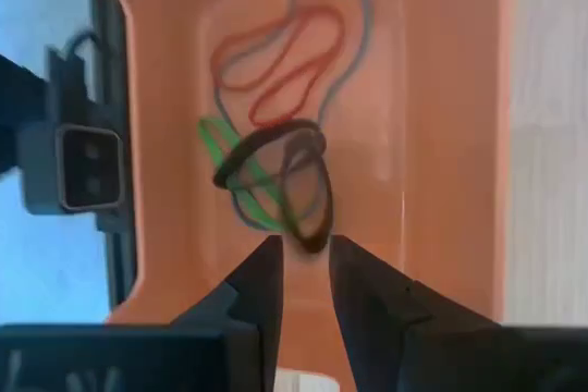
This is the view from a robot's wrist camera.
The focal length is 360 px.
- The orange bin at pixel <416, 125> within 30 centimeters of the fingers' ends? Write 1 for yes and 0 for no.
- 1
